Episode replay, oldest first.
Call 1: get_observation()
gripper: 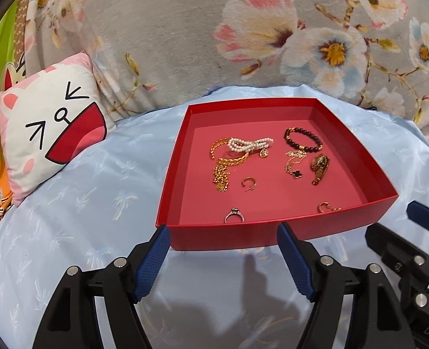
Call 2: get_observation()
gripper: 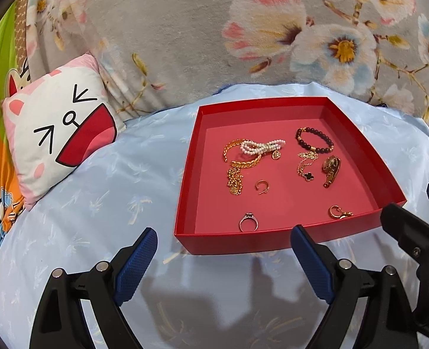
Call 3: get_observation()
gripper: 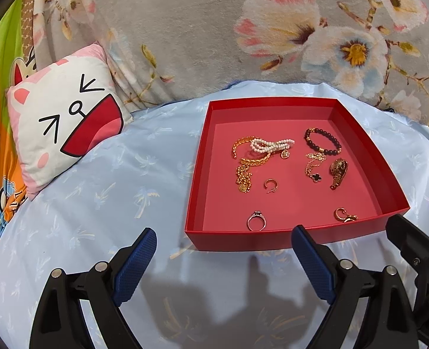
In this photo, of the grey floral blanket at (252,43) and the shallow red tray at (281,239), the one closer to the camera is the shallow red tray.
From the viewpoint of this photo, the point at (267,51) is 30.9 cm away.
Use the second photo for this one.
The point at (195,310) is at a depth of 12.8 cm.
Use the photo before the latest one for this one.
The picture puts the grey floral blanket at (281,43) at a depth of 28.5 cm.
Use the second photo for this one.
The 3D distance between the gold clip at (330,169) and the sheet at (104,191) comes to 35.9 cm.
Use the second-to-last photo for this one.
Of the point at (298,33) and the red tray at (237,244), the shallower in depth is the red tray at (237,244).
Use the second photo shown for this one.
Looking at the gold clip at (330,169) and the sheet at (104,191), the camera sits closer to the gold clip.
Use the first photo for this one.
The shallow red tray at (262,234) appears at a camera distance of 13.8 cm.
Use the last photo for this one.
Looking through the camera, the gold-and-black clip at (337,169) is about 20.5 cm away.
